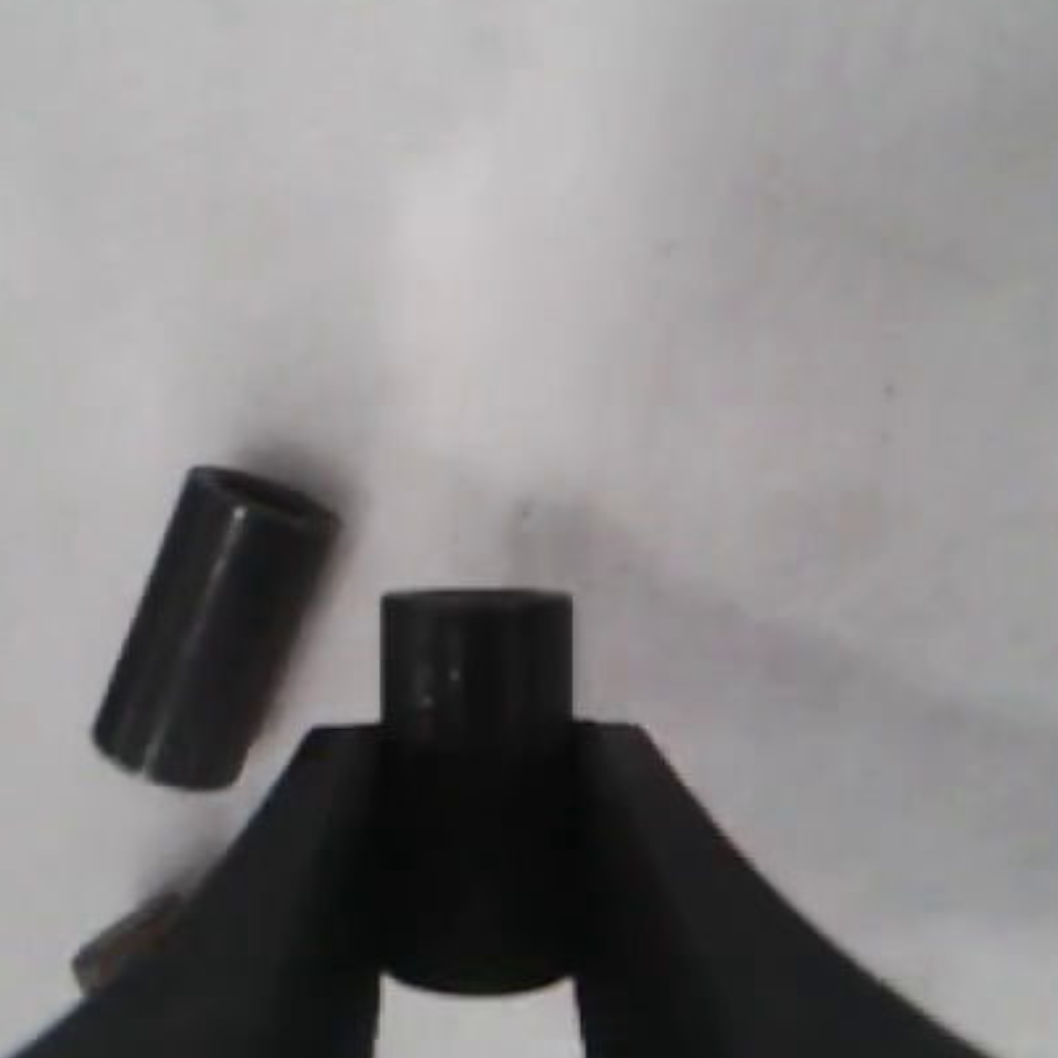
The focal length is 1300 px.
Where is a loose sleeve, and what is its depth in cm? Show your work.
Position in the image: (215, 631)
Edges: (158, 784), (272, 480)
Apparent size = √((272 − 158)² + (784 − 480)²) = 325 px
Physical size ≈ 3.4 cm
Distance from the camera = focal length × physical size ÷ apparent size = 1300 × 3.4 ÷ 325 = 13.6 cm
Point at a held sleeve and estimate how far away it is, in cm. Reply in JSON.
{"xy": [473, 695], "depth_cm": 10.8}
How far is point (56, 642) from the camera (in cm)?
15.1
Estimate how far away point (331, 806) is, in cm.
9.8
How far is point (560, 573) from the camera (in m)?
0.135
